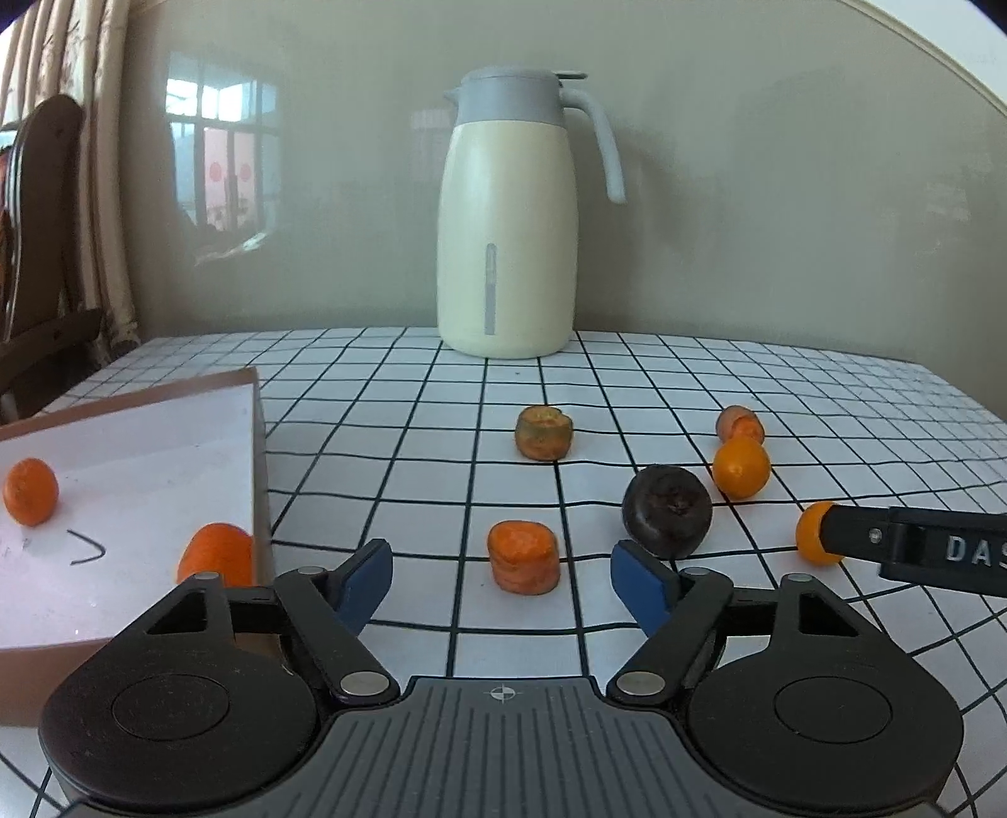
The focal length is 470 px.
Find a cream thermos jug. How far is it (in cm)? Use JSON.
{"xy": [506, 239], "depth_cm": 36.8}
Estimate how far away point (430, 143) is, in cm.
44.6
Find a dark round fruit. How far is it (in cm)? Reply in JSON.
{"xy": [668, 512], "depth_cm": 19.3}
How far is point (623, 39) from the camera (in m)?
0.379
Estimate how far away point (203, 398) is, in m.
0.257
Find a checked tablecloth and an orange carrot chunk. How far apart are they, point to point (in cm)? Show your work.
Checked tablecloth: at (818, 403), depth ≈ 36.2 cm
Orange carrot chunk: at (525, 557), depth ≈ 17.1 cm
Offset across the image ≈ 29.0 cm
Depth offset = 36.2 - 17.1 = 19.1 cm
Distance = √(offset across the image² + depth offset²) = √(29.0² + 19.1²) = 34.7 cm
